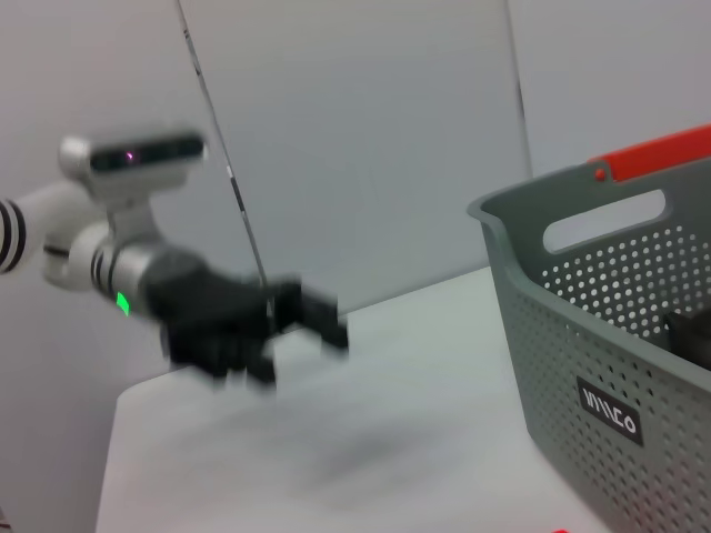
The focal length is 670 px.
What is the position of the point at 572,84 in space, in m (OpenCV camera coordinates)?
(0.275, -0.241, 0.888)

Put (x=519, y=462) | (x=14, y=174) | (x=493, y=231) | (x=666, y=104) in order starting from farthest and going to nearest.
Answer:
1. (x=666, y=104)
2. (x=14, y=174)
3. (x=519, y=462)
4. (x=493, y=231)

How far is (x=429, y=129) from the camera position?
87.3 cm

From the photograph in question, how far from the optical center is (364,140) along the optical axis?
859 mm

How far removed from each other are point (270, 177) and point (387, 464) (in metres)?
0.419

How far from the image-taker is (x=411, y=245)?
91.6cm

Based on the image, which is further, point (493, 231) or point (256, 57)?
point (256, 57)

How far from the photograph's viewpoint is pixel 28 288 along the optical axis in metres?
0.818

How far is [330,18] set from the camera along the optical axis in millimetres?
807

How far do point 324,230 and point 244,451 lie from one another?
1.086 feet

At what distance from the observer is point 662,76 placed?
91.2 centimetres

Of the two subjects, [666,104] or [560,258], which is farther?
[666,104]

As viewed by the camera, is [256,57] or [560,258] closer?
[560,258]

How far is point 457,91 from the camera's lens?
34.10 inches

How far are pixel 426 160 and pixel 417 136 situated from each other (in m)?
0.035

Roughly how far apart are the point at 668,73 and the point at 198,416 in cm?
74.8

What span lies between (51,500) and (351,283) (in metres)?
0.491

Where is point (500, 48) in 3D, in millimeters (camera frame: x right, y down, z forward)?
(176, -281, 862)

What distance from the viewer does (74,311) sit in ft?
2.754

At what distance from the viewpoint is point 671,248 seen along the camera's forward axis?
566 millimetres

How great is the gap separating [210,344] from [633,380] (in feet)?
0.877

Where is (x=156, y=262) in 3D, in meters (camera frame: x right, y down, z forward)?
(-0.150, -0.005, 0.491)

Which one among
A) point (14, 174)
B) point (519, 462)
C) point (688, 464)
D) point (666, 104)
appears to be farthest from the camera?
point (666, 104)
